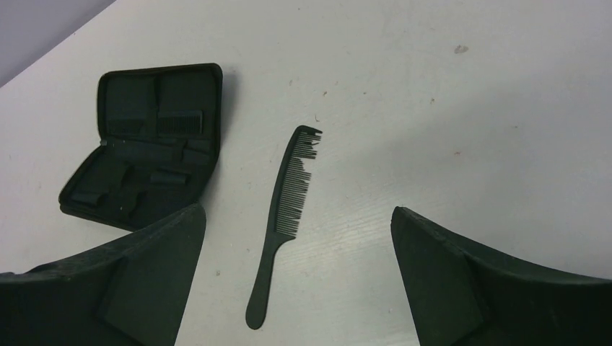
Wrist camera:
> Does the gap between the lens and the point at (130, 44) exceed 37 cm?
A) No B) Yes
B)
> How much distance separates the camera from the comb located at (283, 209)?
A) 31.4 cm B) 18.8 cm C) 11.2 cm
A)
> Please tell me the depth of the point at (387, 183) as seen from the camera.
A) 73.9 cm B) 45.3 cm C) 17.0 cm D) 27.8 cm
D)
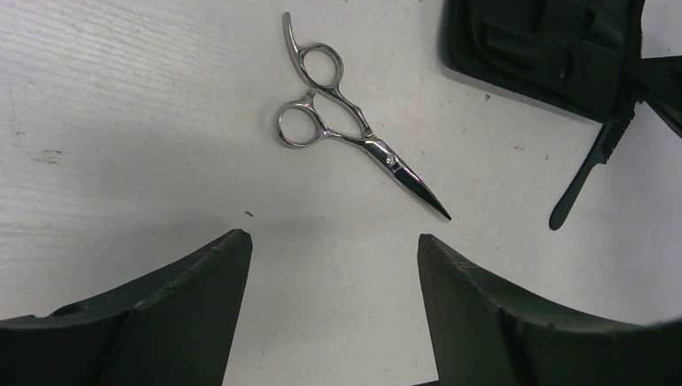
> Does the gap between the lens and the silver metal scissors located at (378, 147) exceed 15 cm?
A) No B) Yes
B)
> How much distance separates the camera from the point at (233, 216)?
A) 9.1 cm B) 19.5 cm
B)
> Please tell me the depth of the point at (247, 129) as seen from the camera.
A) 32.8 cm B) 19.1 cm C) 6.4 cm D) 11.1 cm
B)
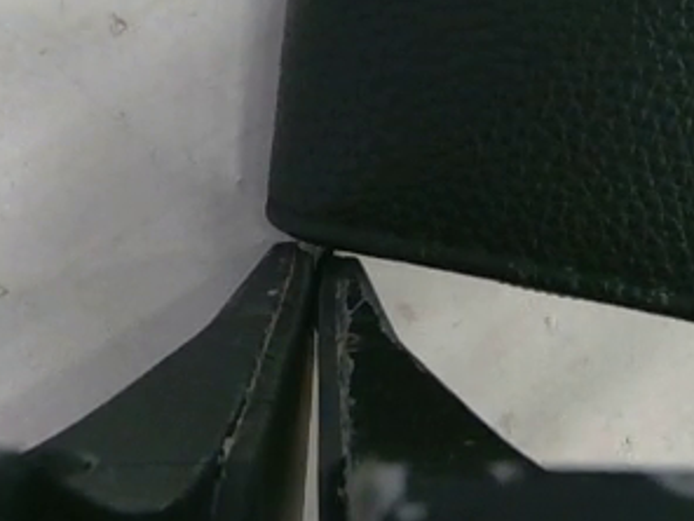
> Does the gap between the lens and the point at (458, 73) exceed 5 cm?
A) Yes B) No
A)
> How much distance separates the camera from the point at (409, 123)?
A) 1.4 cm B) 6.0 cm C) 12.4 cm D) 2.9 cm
C)
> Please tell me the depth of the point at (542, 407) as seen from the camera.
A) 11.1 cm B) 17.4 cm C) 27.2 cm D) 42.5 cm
B)
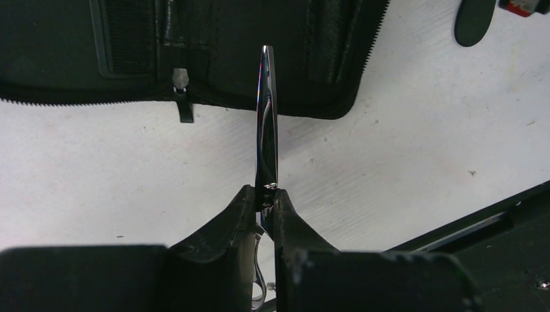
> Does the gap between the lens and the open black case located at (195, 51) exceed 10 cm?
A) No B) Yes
B)
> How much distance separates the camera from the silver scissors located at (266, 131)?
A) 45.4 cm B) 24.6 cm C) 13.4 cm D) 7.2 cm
C)
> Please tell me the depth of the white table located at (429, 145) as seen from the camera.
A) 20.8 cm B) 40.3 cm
A)
